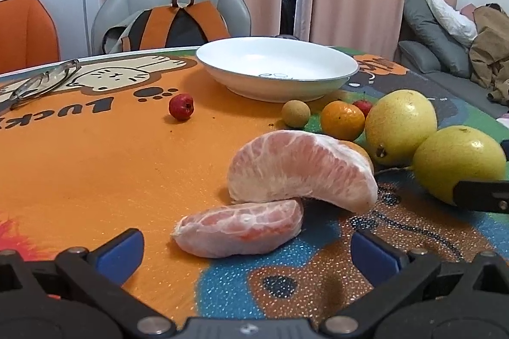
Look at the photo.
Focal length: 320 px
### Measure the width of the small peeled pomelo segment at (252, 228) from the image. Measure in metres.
Probably around 0.026 m.

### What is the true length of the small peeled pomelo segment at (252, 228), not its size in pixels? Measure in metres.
It comes to about 0.071 m.

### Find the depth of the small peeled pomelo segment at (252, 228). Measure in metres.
Looks like 0.156 m.

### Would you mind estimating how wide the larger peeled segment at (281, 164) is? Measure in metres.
The larger peeled segment at (281, 164): about 0.037 m.

